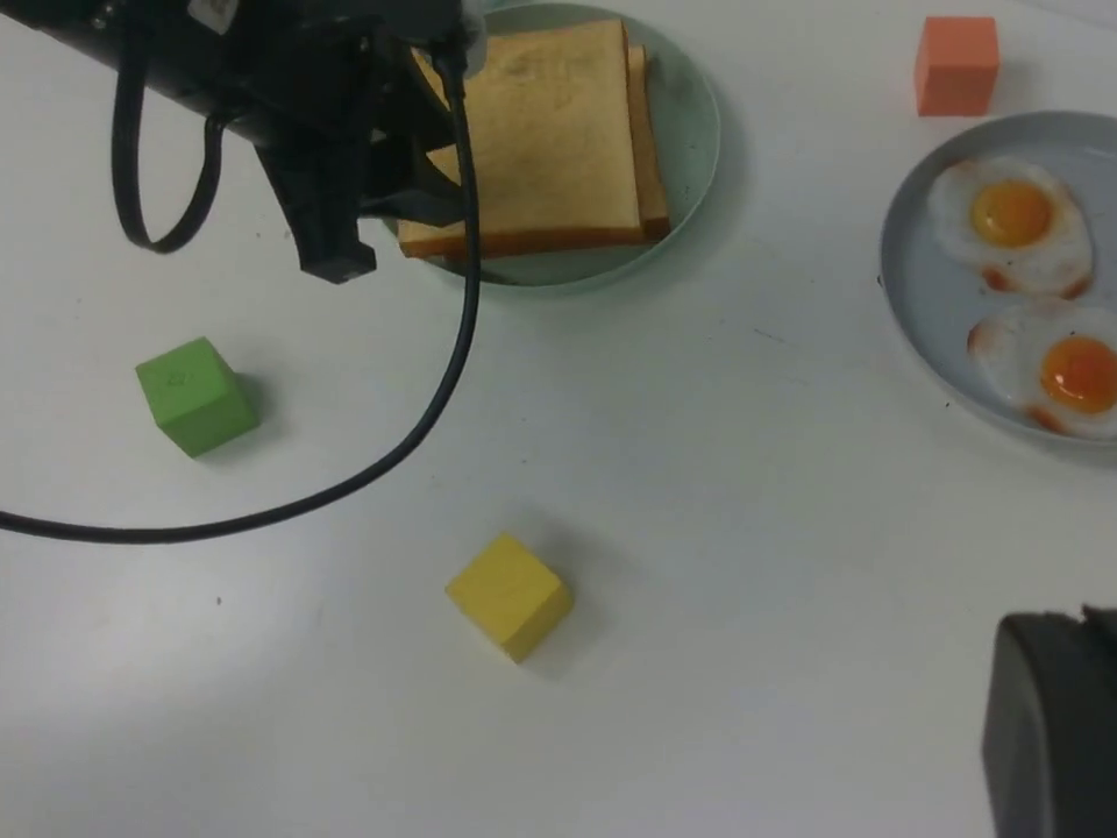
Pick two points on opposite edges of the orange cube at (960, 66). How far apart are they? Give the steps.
Real size ≈ 4.0 cm
Opposite edges: (916, 66), (998, 66)
Apparent size = 998 − 916 = 82 px
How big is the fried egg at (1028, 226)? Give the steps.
Real size ≈ 7.6 cm
Opposite edges: (929, 216), (1088, 233)
Apparent size = √((1088 − 929)² + (233 − 216)²) = 160 px
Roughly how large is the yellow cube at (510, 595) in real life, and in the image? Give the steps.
Real size ≈ 4.3 cm
Opposite edges: (474, 561), (548, 631)
Apparent size = √((548 − 474)² + (631 − 561)²) = 102 px
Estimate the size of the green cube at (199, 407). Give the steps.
Real size ≈ 4.8 cm
Opposite edges: (171, 350), (219, 445)
Apparent size = √((219 − 171)² + (445 − 350)²) = 106 px
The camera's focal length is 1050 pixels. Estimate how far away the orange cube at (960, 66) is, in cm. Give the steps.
Depth = focal length × real size ÷ apparent size = 1050 × 4.0 ÷ 82 = 51.2 cm
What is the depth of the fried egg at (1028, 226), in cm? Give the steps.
Depth = focal length × real size ÷ apparent size = 1050 × 7.6 ÷ 160 = 49.9 cm
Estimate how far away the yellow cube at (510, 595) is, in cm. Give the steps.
Depth = focal length × real size ÷ apparent size = 1050 × 4.3 ÷ 102 = 44.3 cm
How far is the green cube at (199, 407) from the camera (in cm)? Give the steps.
Depth = focal length × real size ÷ apparent size = 1050 × 4.8 ÷ 106 = 47.5 cm
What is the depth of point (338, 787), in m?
0.43
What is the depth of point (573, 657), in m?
0.45
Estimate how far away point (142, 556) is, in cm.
47.9
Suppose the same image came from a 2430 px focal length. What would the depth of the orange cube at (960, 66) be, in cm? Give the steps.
Depth = focal length × real size ÷ apparent size = 2430 × 4.0 ÷ 82 = 118.5 cm
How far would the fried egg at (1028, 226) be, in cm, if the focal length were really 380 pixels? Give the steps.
Depth = focal length × real size ÷ apparent size = 380 × 7.6 ÷ 160 = 18.1 cm
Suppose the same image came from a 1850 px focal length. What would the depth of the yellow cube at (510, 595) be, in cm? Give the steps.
Depth = focal length × real size ÷ apparent size = 1850 × 4.3 ÷ 102 = 78.0 cm
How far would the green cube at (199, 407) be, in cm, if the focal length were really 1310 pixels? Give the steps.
Depth = focal length × real size ÷ apparent size = 1310 × 4.8 ÷ 106 = 59.3 cm
